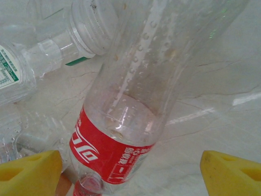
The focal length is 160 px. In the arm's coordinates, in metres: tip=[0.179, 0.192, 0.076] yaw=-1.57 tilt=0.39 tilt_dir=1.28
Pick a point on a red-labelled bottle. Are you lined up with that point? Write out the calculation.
Red-labelled bottle: at (110, 151)
Going straight down, the gripper lands at: (136, 149)
Offset right in the image ~ -0.017 m
Offset up in the image ~ -0.003 m
Image right, in the arm's axes = (cos(yaw), sin(yaw)) = (cos(-1.57), sin(-1.57)) = (0.001, -1.000)
Image up, in the arm's axes = (-sin(yaw), cos(yaw)) = (1.000, 0.001)
Move = offset right * image right + offset up * image up = -0.017 * (0.001, -1.000) + (-0.003) * (1.000, 0.001) = (-0.003, 0.017) m
Goal = tip + move = (0.179, 0.192) + (-0.003, 0.017) = (0.176, 0.209) m
Length of the move = sqrt((-0.003)**2 + 0.017**2) = 0.017 m
Lined up (within 0.02 m)? 0.017 < 0.02, so yes
